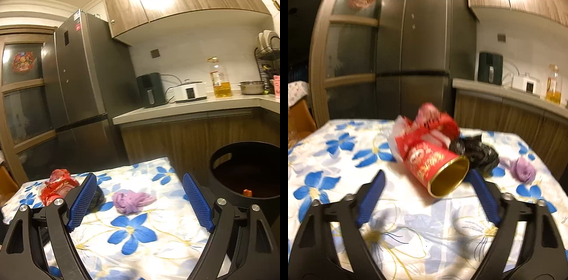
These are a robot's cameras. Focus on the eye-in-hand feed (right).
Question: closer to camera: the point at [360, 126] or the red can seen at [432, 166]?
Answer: Should be the red can seen at [432, 166].

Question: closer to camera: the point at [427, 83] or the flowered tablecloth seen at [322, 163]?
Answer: Should be the flowered tablecloth seen at [322, 163].

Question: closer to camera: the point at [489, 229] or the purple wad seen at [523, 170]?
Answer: Should be the point at [489, 229].

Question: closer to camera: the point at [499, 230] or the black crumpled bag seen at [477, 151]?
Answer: Should be the point at [499, 230].

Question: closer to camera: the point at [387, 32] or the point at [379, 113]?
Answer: Should be the point at [387, 32].

